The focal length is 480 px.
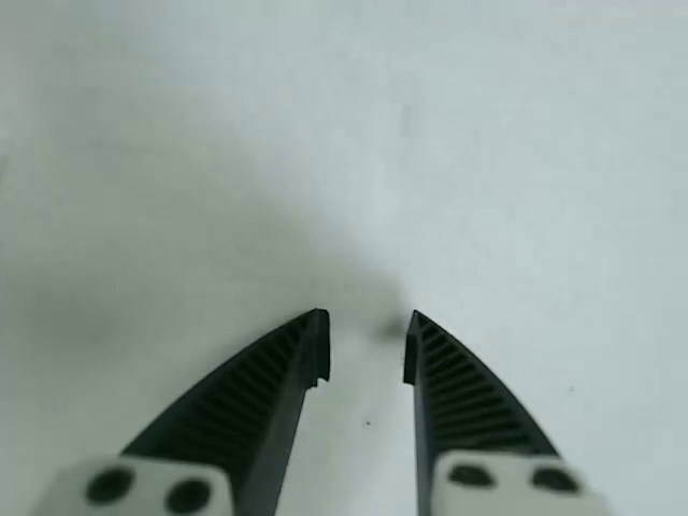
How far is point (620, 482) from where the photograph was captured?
0.506 ft

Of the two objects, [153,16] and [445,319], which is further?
[445,319]

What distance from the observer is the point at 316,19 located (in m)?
0.116

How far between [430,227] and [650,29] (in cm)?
7.2

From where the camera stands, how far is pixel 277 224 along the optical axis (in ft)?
0.421

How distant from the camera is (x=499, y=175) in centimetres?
12.8

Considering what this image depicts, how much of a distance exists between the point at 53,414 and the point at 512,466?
0.127 meters

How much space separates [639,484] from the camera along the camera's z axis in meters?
0.155

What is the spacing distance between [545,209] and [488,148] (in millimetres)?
23

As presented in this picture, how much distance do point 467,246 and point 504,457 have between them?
0.212ft

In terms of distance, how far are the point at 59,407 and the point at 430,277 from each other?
0.112 metres

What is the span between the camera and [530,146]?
0.415ft

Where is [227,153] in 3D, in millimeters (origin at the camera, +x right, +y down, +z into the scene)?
(-32, -27, 123)

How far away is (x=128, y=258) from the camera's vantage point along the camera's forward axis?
129mm

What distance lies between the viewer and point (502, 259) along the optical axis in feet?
0.440

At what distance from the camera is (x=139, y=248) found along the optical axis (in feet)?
0.420

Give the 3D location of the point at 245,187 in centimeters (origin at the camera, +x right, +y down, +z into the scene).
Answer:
(-2.8, -1.8, 12.6)

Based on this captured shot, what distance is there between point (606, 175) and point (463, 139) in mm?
40

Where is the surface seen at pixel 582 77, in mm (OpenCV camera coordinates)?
(58, -45, 122)
